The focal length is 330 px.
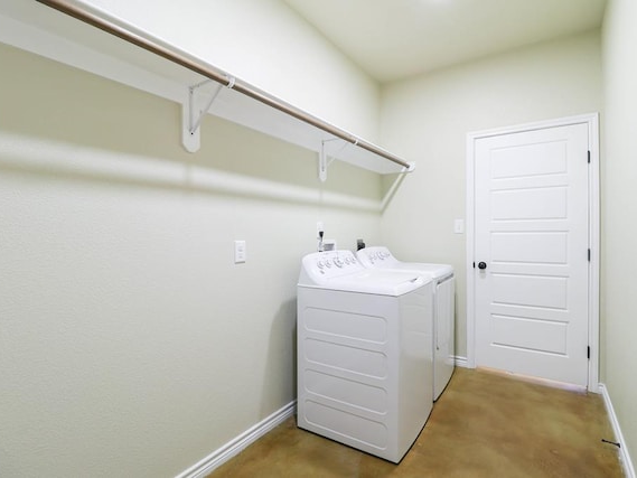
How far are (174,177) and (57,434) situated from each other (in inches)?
41.1

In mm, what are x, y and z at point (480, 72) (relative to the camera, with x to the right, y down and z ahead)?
(1373, -1409, 2774)

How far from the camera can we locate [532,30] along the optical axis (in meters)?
2.38

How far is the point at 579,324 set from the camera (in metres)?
2.42

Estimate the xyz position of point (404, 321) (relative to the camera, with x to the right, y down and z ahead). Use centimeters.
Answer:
(44, 42, 169)

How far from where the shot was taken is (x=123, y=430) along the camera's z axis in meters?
1.33

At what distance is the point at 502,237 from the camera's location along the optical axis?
8.82 ft

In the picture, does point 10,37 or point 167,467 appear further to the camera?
point 167,467

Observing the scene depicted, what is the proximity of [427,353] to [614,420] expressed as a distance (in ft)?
3.78

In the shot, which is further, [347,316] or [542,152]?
[542,152]

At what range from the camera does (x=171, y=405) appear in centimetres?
149

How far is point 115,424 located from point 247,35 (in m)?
1.97

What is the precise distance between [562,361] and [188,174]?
291 centimetres

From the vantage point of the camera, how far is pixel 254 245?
1.90 meters

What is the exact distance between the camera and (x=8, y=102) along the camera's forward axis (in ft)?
3.50

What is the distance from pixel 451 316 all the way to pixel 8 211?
274cm

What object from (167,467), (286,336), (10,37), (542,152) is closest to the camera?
(10,37)

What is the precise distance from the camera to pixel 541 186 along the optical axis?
2.54 metres

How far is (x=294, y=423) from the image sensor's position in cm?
205

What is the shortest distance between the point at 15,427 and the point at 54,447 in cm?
15

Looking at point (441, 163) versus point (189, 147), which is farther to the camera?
point (441, 163)

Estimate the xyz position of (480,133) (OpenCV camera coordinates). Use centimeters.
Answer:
(137, -89, 277)

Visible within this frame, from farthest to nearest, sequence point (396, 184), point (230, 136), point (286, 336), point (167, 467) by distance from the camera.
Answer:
point (396, 184) > point (286, 336) > point (230, 136) > point (167, 467)
